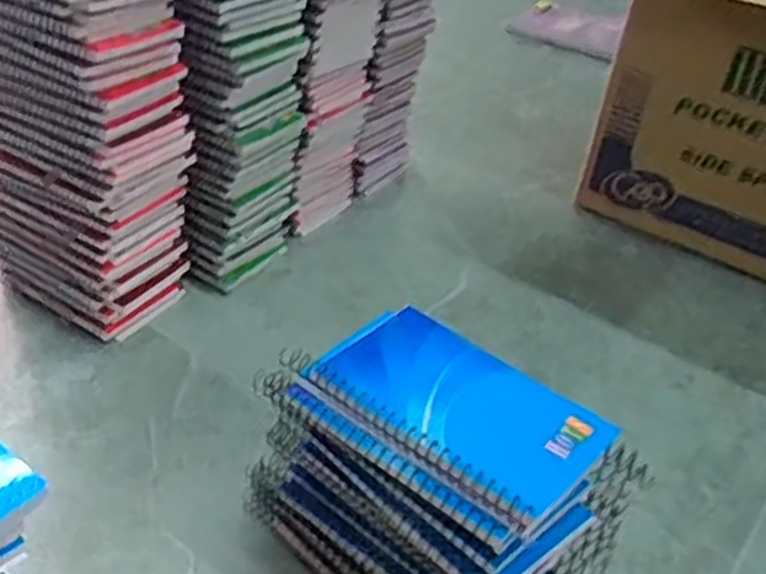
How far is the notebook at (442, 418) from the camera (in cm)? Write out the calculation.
Endpoints: (351, 335), (576, 485)
Actual size ≈ 13.6 cm
Size in pixels = √((576 − 351)² + (485 − 335)²) = 270 px
Focal length ≈ 850 px
Distance = focal length × actual size / size in pixels = 850 × 13.6 / 270 = 42.8 cm
